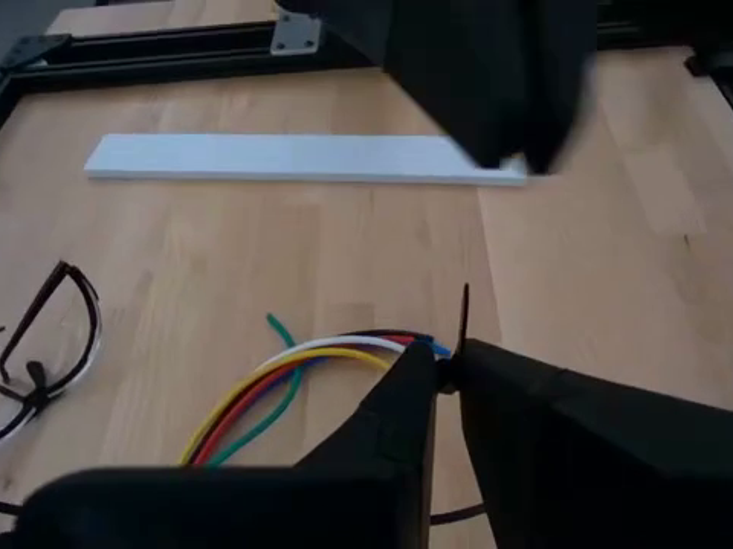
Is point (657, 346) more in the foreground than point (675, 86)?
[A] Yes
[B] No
A
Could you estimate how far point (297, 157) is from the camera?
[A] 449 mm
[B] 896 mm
A
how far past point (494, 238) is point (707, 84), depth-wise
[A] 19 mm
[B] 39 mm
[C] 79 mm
C
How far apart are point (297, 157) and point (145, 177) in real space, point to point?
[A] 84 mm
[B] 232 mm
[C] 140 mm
C
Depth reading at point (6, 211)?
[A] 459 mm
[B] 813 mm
A
